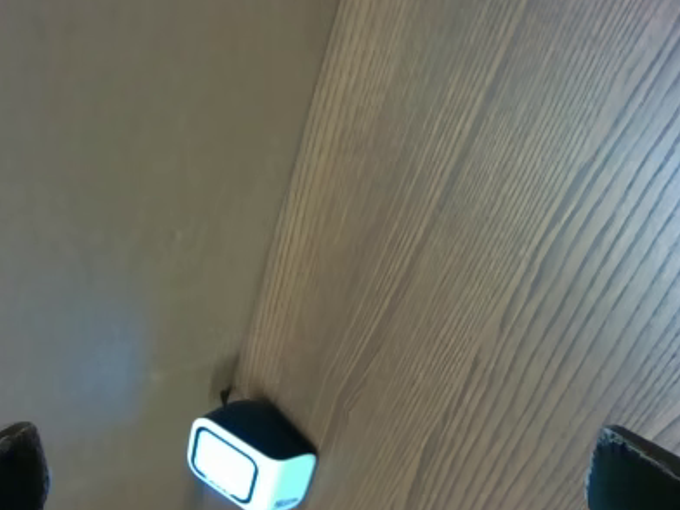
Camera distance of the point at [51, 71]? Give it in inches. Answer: About 14.5 inches
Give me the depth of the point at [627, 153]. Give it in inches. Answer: About 13.6 inches
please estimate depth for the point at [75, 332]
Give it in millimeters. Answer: About 508 millimeters
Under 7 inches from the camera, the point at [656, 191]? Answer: No
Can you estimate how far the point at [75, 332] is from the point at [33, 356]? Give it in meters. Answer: About 0.040 meters
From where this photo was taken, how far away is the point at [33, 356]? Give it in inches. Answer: About 19.4 inches
